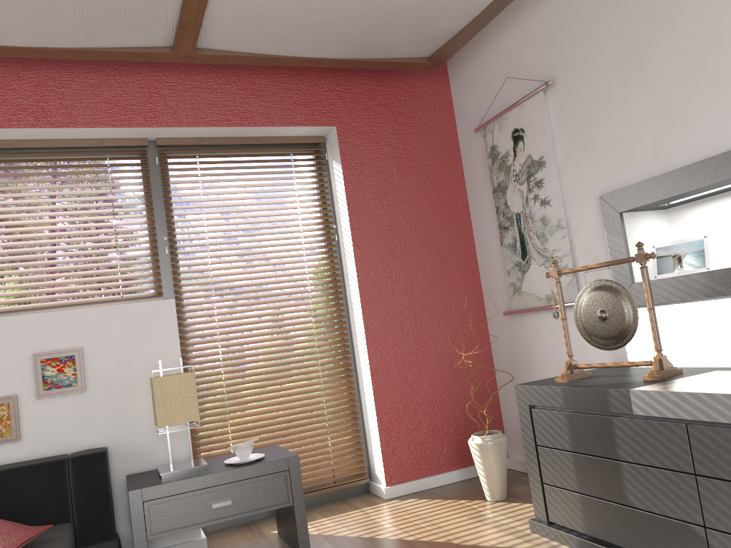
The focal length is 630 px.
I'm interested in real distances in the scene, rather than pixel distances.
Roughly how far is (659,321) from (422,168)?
1.69 m

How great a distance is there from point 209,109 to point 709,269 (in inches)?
99.0

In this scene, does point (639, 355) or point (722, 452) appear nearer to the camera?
point (722, 452)

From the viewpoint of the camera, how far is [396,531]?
2864 millimetres

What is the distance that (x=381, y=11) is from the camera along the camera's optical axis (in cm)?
284

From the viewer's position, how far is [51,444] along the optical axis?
9.20 ft

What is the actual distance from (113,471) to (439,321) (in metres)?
1.89

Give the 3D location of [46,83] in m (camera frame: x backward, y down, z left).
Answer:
(-3.09, -0.93, 1.56)

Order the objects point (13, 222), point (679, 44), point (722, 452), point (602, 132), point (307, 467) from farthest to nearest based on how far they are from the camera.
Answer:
point (307, 467) > point (13, 222) > point (602, 132) > point (679, 44) > point (722, 452)

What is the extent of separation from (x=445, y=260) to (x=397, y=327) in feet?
1.69

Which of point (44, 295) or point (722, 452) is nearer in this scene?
point (722, 452)

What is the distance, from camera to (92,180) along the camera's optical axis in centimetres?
327

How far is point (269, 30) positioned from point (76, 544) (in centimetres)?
239

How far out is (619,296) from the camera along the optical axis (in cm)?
239

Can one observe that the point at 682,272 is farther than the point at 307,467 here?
No

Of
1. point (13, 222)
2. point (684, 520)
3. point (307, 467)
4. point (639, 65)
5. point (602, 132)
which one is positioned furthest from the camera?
point (307, 467)

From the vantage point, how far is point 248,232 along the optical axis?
3.61 metres

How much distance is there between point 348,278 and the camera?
368cm

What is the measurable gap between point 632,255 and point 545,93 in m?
0.95

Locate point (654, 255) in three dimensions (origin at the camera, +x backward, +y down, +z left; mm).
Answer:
(-2276, -68, -1041)

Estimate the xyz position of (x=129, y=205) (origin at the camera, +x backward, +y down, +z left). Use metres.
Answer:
(-3.32, -0.36, 1.24)

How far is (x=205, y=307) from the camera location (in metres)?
3.41

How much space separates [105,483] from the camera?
106 inches
